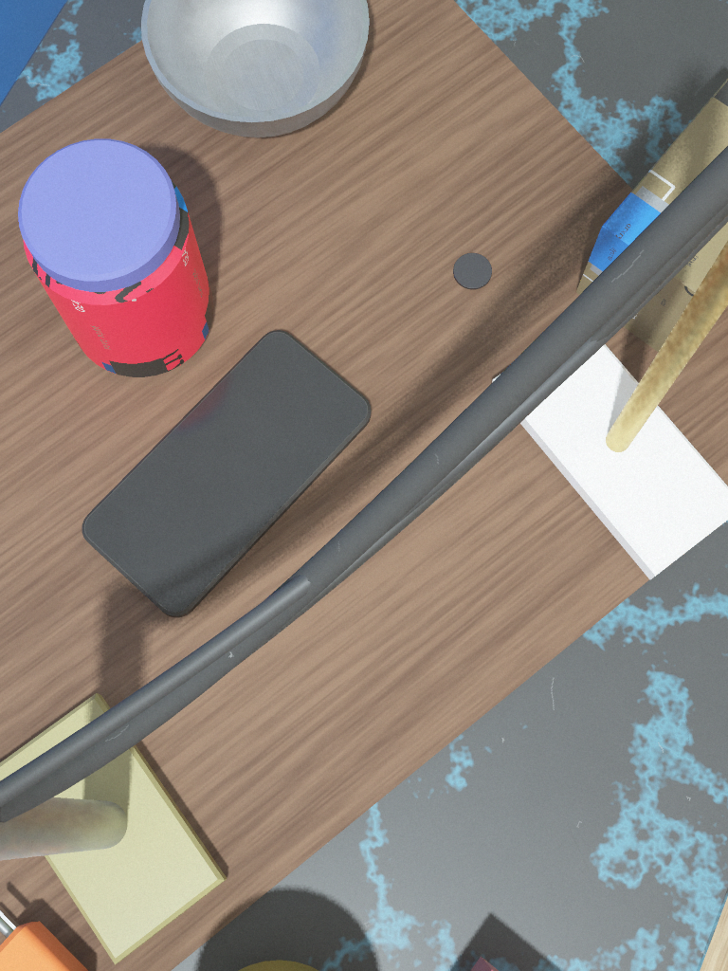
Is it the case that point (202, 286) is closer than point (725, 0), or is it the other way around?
point (202, 286)

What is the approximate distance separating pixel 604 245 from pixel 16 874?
40.0cm

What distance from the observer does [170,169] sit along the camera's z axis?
2.124 ft

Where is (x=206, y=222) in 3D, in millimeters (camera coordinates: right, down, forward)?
(-84, -140, 639)

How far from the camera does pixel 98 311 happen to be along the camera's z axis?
0.530 meters

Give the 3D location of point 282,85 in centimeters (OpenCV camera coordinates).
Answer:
(-4.5, -21.8, 65.6)

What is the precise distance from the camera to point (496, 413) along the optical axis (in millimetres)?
339

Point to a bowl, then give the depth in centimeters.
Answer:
(255,59), 66.1 centimeters

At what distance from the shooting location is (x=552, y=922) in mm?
547

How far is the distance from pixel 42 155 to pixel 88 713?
303 millimetres

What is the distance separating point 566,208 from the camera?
0.640 meters

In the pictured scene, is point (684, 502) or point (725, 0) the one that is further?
point (725, 0)

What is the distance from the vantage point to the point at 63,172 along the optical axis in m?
0.519

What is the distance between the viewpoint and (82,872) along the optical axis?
536 millimetres

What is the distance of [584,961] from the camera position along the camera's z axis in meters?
0.542

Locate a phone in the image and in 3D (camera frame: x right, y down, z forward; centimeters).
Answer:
[226,473], at (-6.8, -0.6, 59.3)

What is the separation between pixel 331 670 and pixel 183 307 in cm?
18.6

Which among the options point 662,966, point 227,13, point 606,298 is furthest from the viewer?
point 227,13

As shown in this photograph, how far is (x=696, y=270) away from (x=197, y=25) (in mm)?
305
